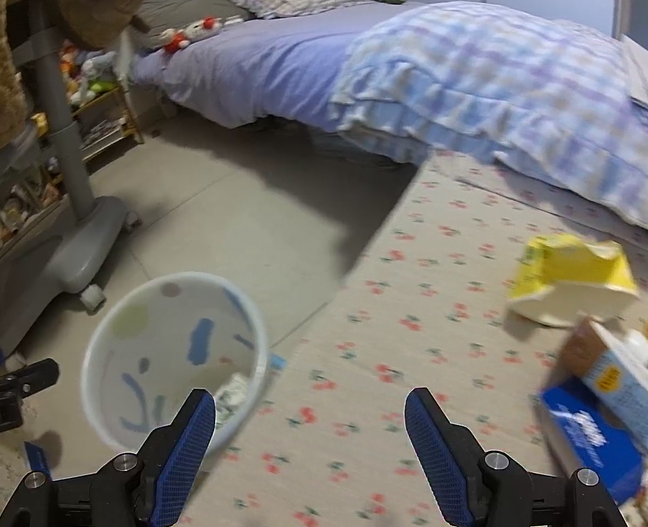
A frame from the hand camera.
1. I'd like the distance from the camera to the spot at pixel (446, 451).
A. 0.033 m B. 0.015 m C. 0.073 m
C
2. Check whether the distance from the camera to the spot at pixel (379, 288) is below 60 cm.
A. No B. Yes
B
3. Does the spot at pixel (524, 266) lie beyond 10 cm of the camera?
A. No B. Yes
B
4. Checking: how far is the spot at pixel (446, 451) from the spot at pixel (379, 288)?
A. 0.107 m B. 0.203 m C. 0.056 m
B
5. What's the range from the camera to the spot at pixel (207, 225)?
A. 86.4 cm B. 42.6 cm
A
